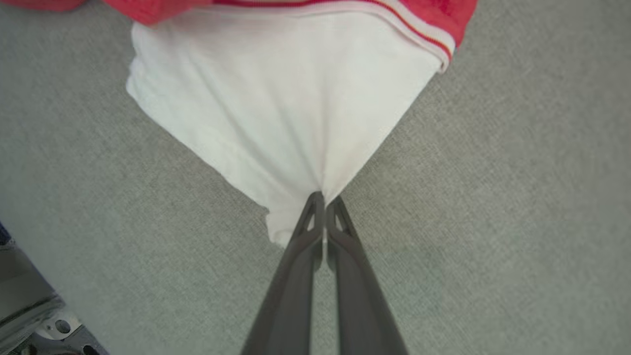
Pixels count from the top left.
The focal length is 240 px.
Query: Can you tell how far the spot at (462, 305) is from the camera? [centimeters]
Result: 13.7 cm
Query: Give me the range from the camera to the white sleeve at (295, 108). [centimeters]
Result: 12.3 cm
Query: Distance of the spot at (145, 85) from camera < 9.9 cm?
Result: no
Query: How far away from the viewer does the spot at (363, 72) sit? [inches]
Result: 4.7 in
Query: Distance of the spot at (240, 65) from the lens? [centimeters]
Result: 12.2 cm
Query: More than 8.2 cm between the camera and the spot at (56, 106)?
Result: yes
